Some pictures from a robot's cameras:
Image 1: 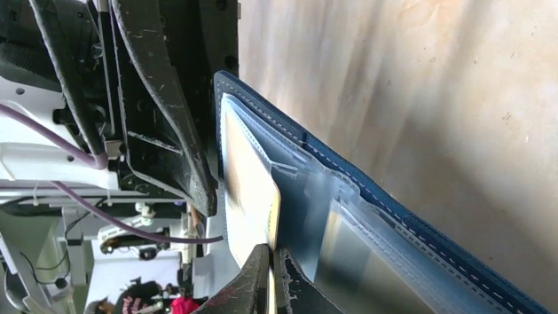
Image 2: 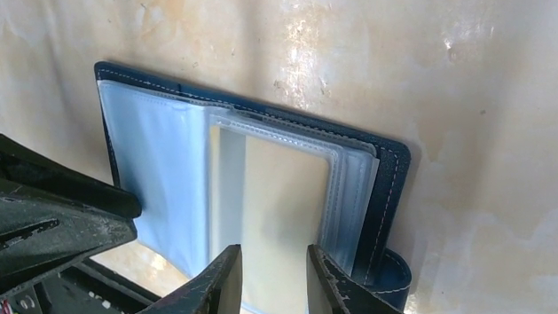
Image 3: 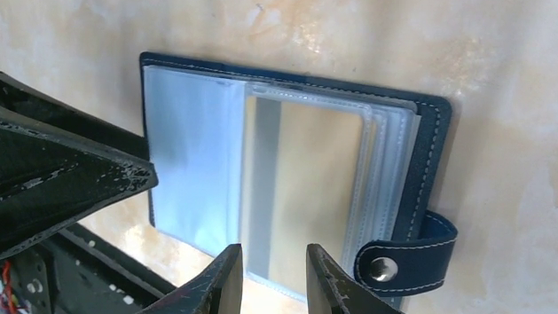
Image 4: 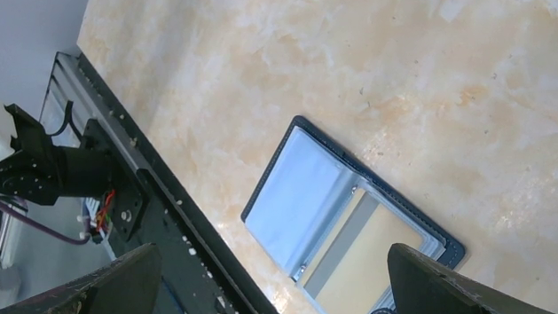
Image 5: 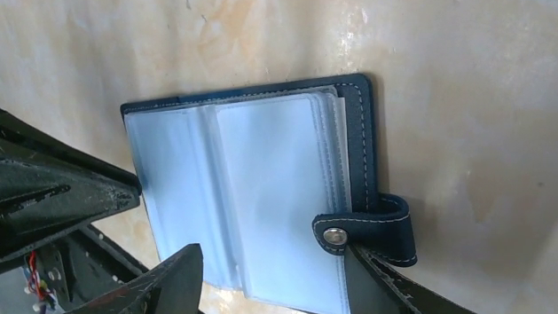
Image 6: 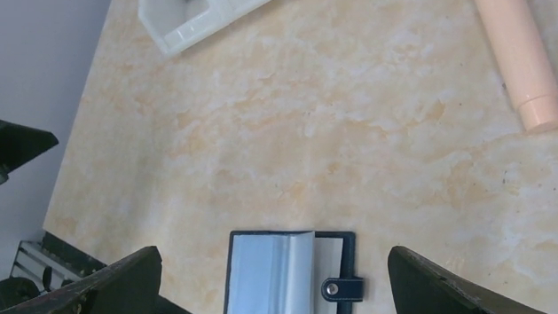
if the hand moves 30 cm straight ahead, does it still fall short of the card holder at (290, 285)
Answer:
nope
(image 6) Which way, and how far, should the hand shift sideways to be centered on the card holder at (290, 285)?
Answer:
1.0 cm to the right
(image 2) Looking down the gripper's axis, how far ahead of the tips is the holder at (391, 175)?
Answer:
around 1.0 cm
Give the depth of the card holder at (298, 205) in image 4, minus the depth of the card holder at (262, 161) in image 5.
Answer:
12.6 cm
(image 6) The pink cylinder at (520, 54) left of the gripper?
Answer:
nope
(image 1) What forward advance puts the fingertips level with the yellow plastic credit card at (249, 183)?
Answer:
around 2.9 cm
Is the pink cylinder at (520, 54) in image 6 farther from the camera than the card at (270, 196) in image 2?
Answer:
yep
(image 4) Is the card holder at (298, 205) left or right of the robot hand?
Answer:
right
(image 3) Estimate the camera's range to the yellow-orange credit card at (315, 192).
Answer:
around 16.3 cm
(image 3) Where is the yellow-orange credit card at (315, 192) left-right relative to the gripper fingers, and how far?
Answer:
1.7 cm to the right
